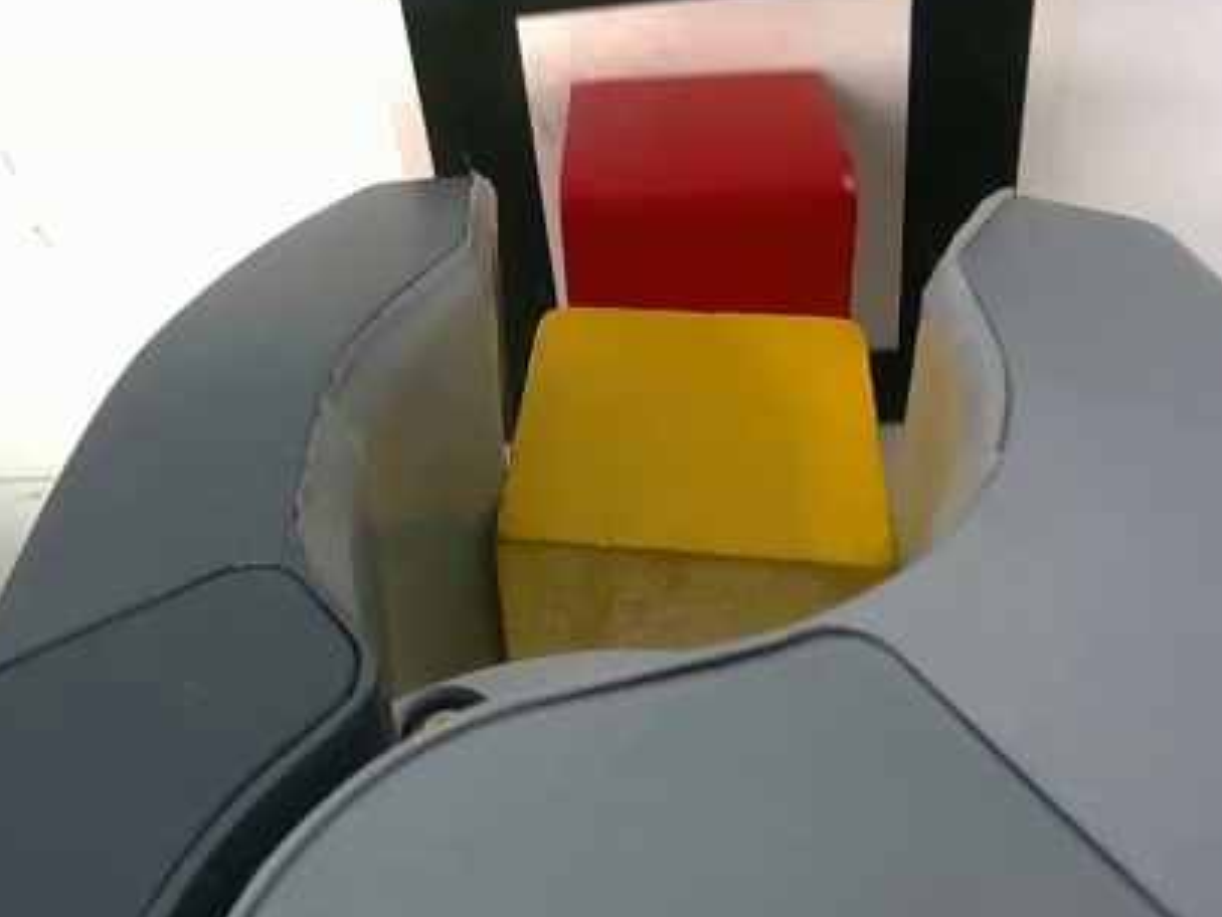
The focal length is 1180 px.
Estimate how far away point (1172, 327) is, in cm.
8.3
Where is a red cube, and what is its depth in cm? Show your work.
Position in the image: (710, 197)
Opposite edges: (562, 194), (855, 194)
Span in the image = 855 − 562 = 293 px
Physical span ≈ 4.0 cm
Distance = focal length × physical span ÷ span in the image = 1180 × 4.0 ÷ 293 = 16.1 cm
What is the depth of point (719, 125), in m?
0.176
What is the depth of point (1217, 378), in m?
0.078
